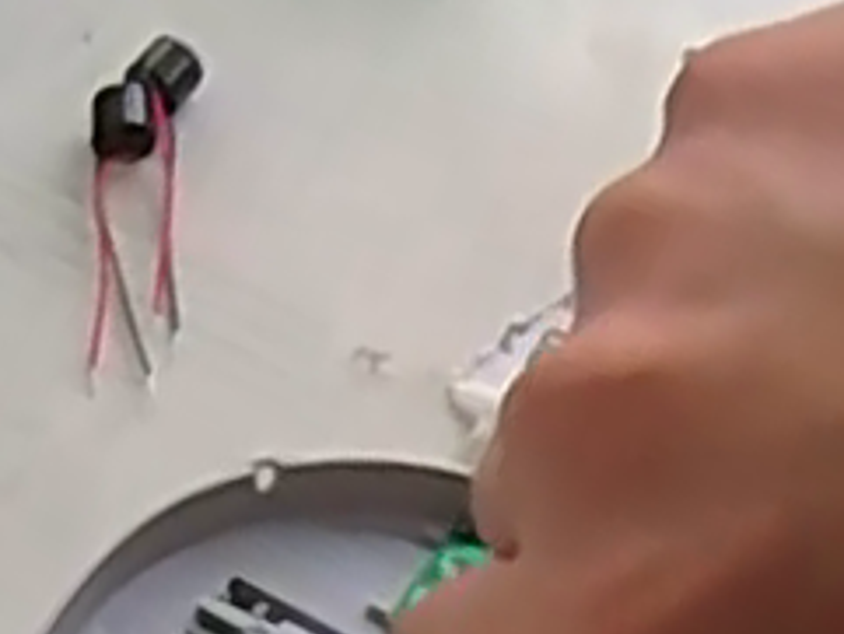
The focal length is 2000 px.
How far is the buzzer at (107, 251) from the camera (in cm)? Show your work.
Endpoints: (131, 82), (131, 359)
Physical span ≈ 4.8 cm
Apparent span = 359 - 82 = 277 px
Distance from the camera = focal length * physical span / apparent span = 2000 * 4.8 / 277 = 34.7 cm
